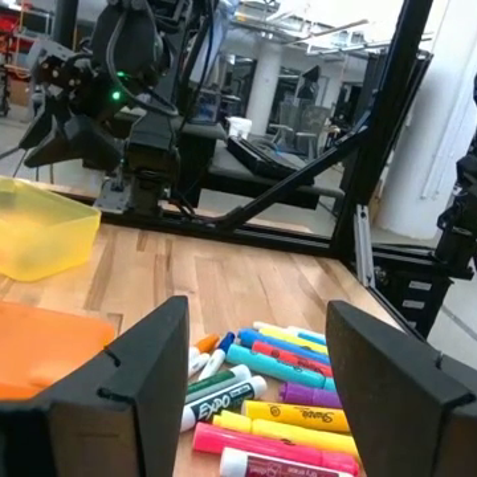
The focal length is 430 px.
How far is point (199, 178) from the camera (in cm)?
104.6
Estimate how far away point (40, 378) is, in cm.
32.7
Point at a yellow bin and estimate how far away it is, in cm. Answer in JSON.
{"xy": [17, 227], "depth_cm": 46.0}
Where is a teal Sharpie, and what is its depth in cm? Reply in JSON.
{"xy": [263, 363], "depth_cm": 40.2}
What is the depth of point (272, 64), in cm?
439.8
